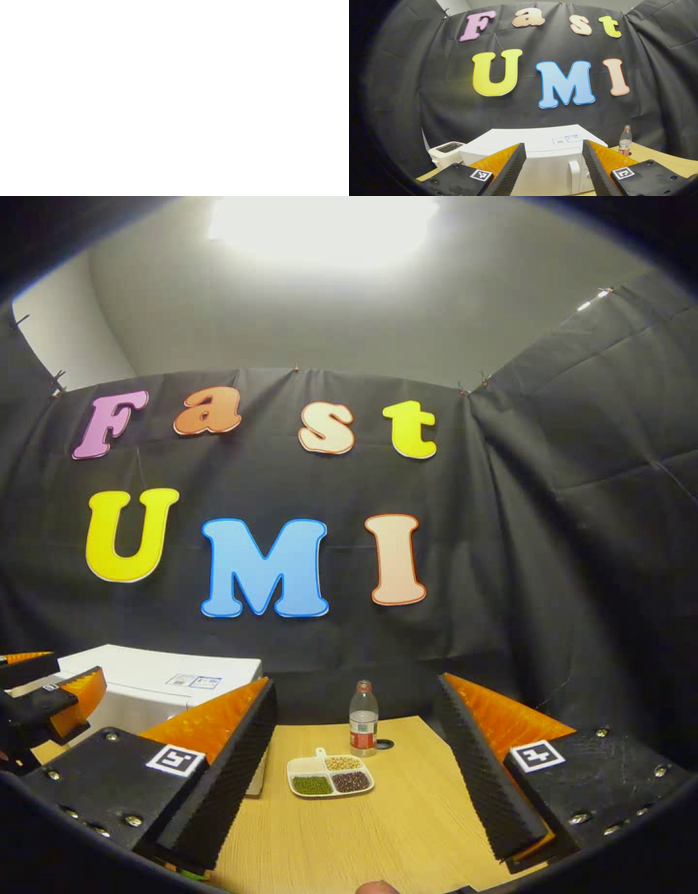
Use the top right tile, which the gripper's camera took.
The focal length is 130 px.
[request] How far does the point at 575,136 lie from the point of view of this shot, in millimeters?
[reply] Close to 374mm.
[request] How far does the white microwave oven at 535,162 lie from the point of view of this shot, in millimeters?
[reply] Close to 272mm.
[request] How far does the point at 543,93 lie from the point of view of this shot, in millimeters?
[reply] Close to 726mm.
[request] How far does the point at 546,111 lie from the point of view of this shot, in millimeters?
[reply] Close to 716mm.
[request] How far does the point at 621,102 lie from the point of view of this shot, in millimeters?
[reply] Close to 646mm.
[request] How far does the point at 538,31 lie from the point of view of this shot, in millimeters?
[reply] Close to 779mm.
